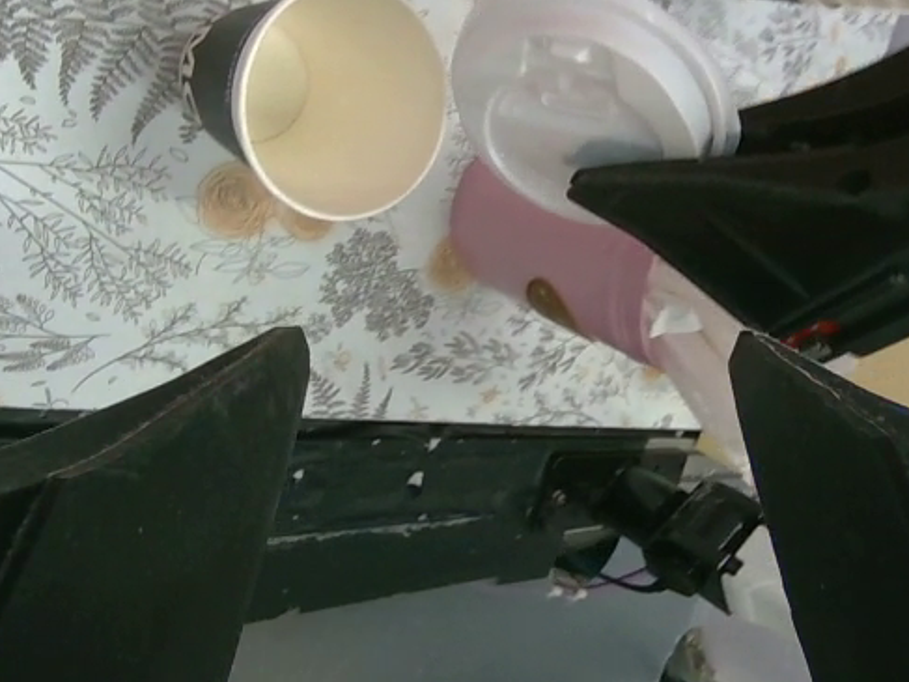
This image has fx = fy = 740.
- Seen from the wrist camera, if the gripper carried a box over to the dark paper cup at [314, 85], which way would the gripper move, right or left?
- left
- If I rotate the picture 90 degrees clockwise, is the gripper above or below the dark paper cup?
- below
